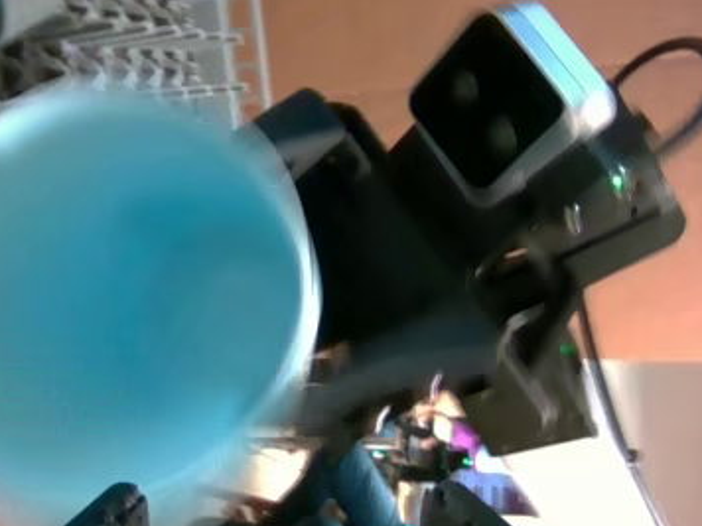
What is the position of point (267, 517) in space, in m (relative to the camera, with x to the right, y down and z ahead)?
(-0.072, 0.216, 0.529)

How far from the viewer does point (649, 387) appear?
349.0 centimetres

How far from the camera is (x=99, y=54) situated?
561mm

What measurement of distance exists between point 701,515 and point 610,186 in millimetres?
4128

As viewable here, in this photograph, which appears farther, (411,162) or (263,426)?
(411,162)

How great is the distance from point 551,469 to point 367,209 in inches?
7.76

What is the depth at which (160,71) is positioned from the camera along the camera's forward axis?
652 mm

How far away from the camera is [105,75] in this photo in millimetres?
569

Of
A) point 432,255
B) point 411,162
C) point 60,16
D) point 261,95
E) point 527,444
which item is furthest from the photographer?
point 261,95

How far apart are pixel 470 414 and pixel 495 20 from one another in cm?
18.2

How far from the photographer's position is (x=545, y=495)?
344 millimetres

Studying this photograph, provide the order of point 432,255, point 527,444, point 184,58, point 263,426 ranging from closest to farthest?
point 263,426 → point 432,255 → point 527,444 → point 184,58

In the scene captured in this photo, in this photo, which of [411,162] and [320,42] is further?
[320,42]

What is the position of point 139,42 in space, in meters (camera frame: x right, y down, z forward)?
(-0.207, -0.215, 0.611)

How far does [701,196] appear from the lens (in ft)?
2.833

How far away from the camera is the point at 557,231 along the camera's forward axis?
254mm

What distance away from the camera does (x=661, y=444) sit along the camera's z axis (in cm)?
357.2

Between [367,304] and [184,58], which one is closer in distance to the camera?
[367,304]

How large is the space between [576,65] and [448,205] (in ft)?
0.199

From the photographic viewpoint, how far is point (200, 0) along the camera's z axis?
71.3 cm

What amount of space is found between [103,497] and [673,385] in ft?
12.552

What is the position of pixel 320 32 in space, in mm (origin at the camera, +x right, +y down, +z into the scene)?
(-45, -312, 881)

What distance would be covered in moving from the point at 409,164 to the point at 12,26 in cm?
25.9
